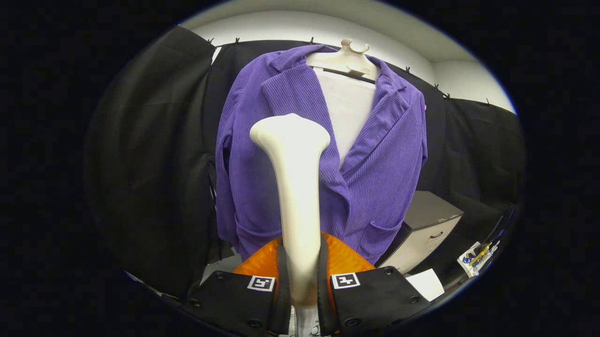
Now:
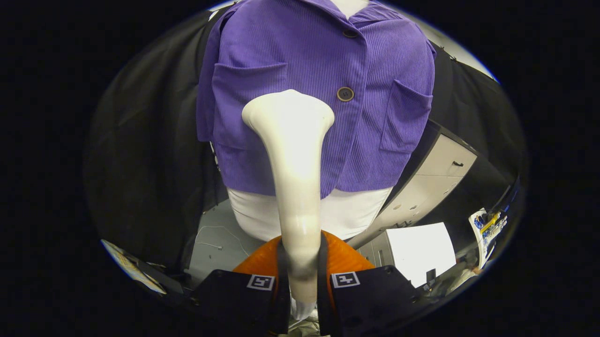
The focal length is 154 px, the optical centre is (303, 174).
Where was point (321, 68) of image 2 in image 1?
hidden
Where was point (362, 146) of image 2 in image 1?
hidden
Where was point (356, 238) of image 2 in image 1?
hidden
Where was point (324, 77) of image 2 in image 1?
hidden
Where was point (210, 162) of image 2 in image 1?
[216, 226]
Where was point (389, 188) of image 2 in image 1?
hidden
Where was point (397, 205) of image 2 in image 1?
hidden
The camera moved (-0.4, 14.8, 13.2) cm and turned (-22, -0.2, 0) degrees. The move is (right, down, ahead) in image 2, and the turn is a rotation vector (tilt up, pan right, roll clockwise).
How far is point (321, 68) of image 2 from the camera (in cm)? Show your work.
Same point in image 1: hidden, so can't triangulate
Depth ≈ 15.1 cm
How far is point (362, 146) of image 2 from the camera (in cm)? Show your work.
Same point in image 1: hidden, so can't triangulate
Depth ≈ 22.5 cm
